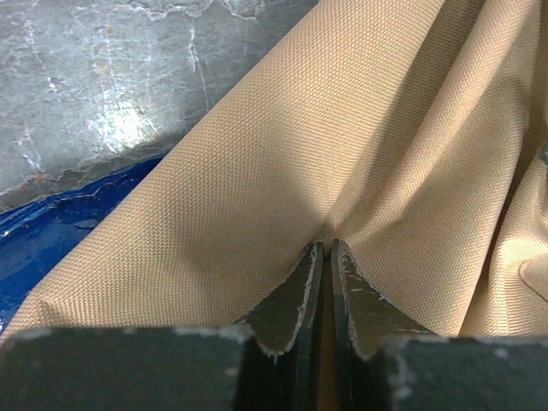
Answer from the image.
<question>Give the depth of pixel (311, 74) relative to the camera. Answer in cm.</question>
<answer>10.5 cm.</answer>
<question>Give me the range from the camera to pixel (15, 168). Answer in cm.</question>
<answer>13.3 cm.</answer>
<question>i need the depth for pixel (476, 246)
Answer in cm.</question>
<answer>12.8 cm.</answer>
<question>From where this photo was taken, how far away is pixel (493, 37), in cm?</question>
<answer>10.9 cm.</answer>
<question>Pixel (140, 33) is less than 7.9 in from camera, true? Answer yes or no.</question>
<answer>Yes.</answer>
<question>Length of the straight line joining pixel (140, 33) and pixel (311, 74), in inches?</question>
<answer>2.1 in.</answer>
